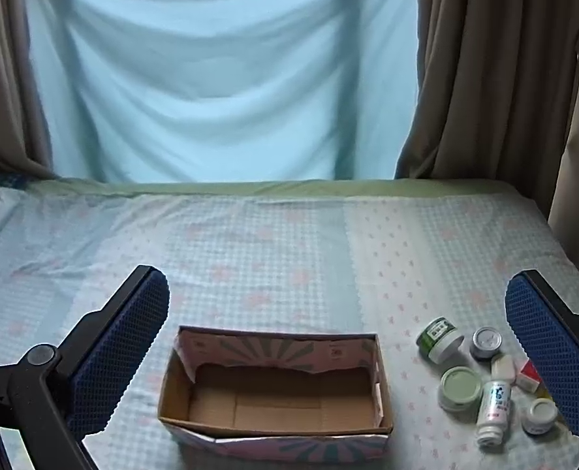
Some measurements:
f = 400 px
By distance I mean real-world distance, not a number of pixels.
The straight-line distance between point x=143, y=81 and point x=58, y=177 is 445mm.
Point x=58, y=177 appears at a camera distance of 1197mm.
Depth-wise, of point x=55, y=314 and point x=482, y=102, the nearer is point x=55, y=314.
Point x=346, y=76 sits 1115mm from the camera.
In this image, the depth of point x=143, y=81 is roughly 1140mm.
